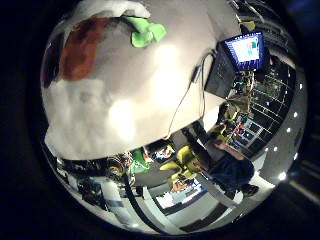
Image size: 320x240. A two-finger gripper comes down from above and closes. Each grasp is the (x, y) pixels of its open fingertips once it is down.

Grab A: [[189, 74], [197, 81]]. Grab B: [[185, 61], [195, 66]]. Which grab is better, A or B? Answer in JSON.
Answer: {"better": "A", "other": "finger_hits_object"}

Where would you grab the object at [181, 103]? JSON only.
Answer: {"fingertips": [[187, 78], [198, 84]]}

